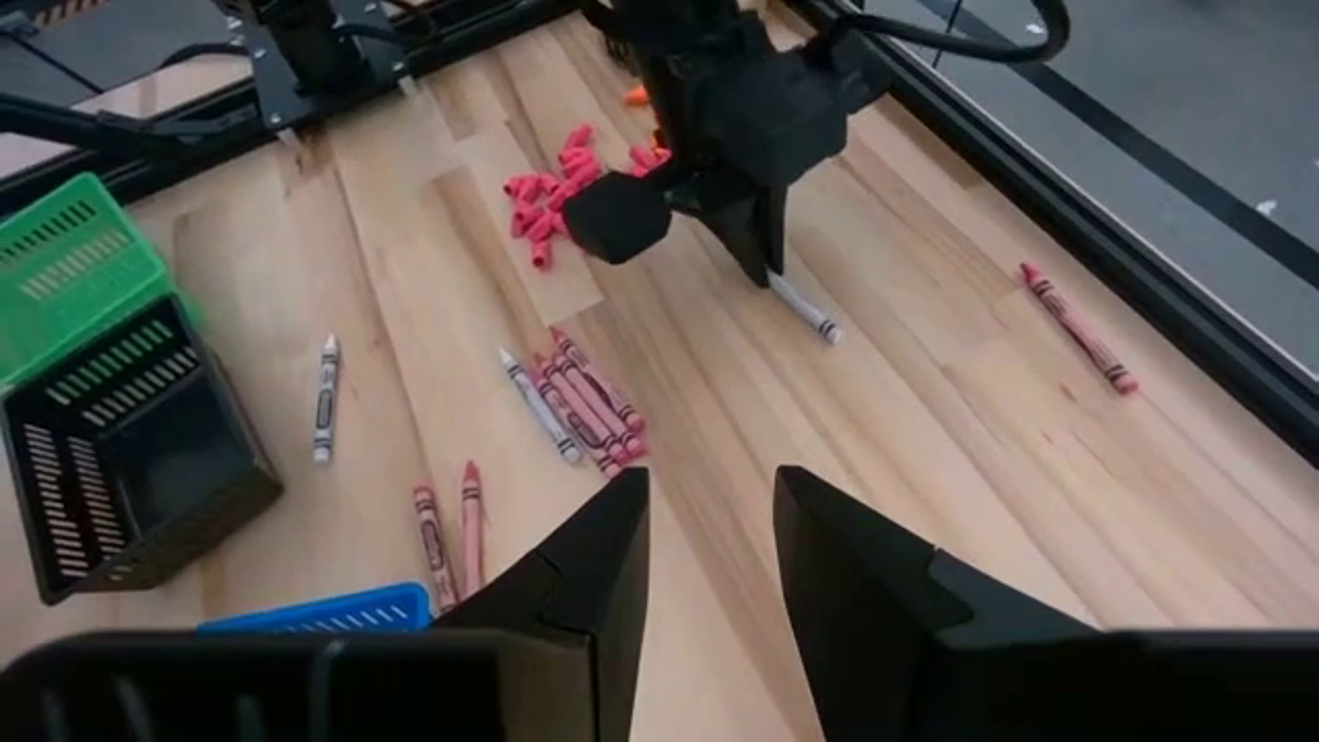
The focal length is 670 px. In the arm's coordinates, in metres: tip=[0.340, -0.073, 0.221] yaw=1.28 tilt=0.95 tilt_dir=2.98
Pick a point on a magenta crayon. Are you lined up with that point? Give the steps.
Magenta crayon: at (551, 394)
Going straight down, the gripper lands at: (763, 693)
Error right in the picture ≈ -0.108 m
Error up in the picture ≈ 0.159 m
Picture right, in the arm's axes = (cos(yaw), sin(yaw)) = (cos(1.28), sin(1.28)) = (0.287, 0.958)
Picture up, in the arm's axes = (-sin(yaw), cos(yaw)) = (-0.958, 0.287)
Move = error right × picture right + error up × picture up = -0.108 × (0.287, 0.958) + 0.159 × (-0.958, 0.287) = (-0.183, -0.058) m
Target = tip + move = (0.340, -0.073) + (-0.183, -0.058) = (0.157, -0.131) m
Length of the move = √((-0.183)² + (-0.058)²) = 0.192 m
Lined up (within 0.02 m)? 0.192 ≥ 0.02, so no
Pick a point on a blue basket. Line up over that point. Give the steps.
Blue basket: at (386, 609)
Going straight down, the gripper lands at: (763, 693)
Error right in the picture ≈ -0.162 m
Error up in the picture ≈ 0.030 m
Picture right, in the arm's axes = (cos(yaw), sin(yaw)) = (cos(1.28), sin(1.28)) = (0.287, 0.958)
Picture up, in the arm's axes = (-sin(yaw), cos(yaw)) = (-0.958, 0.287)
Move = error right × picture right + error up × picture up = -0.162 × (0.287, 0.958) + 0.030 × (-0.958, 0.287) = (-0.075, -0.147) m
Target = tip + move = (0.340, -0.073) + (-0.075, -0.147) = (0.265, -0.220) m
Length of the move = √((-0.075)² + (-0.147)²) = 0.165 m
Lined up before the move (within 0.02 m)? 0.165 ≥ 0.02, so no
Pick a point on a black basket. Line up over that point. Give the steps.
Black basket: at (145, 477)
Going straight down, the gripper lands at: (763, 693)
Error right in the picture ≈ -0.365 m
Error up in the picture ≈ 0.124 m
Picture right, in the arm's axes = (cos(yaw), sin(yaw)) = (cos(1.28), sin(1.28)) = (0.287, 0.958)
Picture up, in the arm's axes = (-sin(yaw), cos(yaw)) = (-0.958, 0.287)
Move = error right × picture right + error up × picture up = -0.365 × (0.287, 0.958) + 0.124 × (-0.958, 0.287) = (-0.224, -0.314) m
Target = tip + move = (0.340, -0.073) + (-0.224, -0.314) = (0.116, -0.387) m
Length of the move = √((-0.224)² + (-0.314)²) = 0.386 m
Lined up before the move (within 0.02 m)? 0.386 ≥ 0.02, so no
